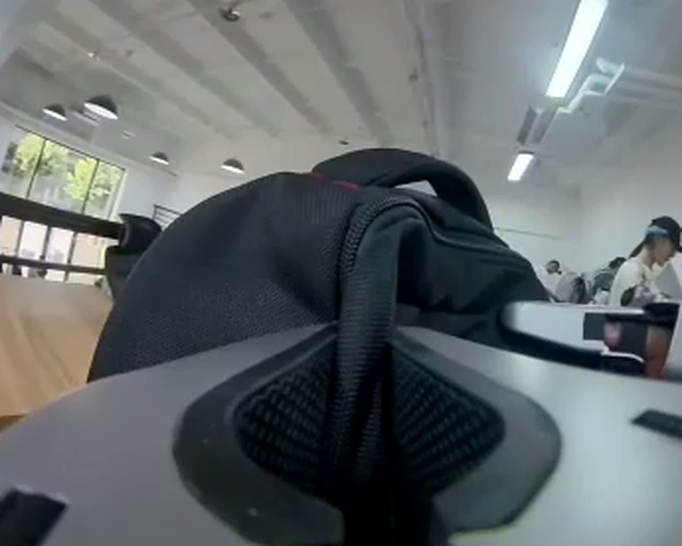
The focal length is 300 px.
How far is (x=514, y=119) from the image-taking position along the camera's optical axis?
3.467 meters

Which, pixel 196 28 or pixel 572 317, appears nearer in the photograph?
pixel 572 317

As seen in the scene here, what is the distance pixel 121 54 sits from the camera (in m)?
3.730

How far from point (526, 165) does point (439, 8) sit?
8.900 feet

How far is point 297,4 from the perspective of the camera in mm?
2376

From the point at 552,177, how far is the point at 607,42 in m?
3.417

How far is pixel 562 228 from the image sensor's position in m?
4.800

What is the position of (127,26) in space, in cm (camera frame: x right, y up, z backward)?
(-337.5, 340.2, -293.8)

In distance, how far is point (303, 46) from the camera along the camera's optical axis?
326.6 centimetres

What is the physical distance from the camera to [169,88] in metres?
4.872

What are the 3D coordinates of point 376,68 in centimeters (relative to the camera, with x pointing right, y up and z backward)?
(48.4, 279.6, -343.6)

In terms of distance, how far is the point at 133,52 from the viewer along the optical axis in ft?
11.990

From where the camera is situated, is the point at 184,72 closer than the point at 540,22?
No

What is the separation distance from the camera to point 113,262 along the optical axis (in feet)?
3.765

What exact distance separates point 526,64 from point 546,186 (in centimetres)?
327.2

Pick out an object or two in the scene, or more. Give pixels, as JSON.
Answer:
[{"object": "black webbing strap", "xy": [358, 329]}, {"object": "bag", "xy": [291, 250]}]

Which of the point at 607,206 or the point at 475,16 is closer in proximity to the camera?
the point at 475,16

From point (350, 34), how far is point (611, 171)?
4.283 metres
